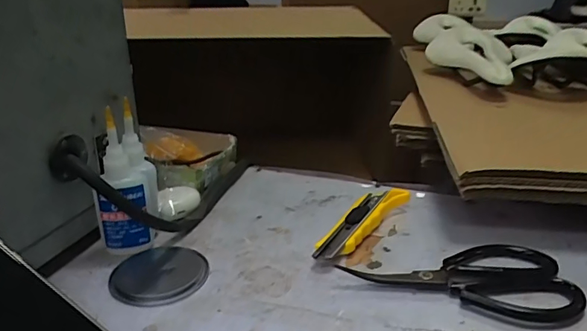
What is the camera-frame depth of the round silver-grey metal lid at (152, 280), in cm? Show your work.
Edge pixels: (108, 283), (210, 269)
Real size parallel to the image plane: about 8.9 cm
Apparent size = sqrt((210 - 108)^2 + (283 - 269)^2) = 103 px
Focal length: about 480 px
Depth = focal length * real size / apparent size = 480 * 8.9 / 103 = 41.5 cm
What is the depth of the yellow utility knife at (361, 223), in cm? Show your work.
Edge pixels: (317, 259), (395, 188)
Real size parallel to the image plane: about 10.4 cm
Apparent size = sqrt((395 - 317)^2 + (259 - 188)^2) = 105 px
Depth = focal length * real size / apparent size = 480 * 10.4 / 105 = 47.5 cm
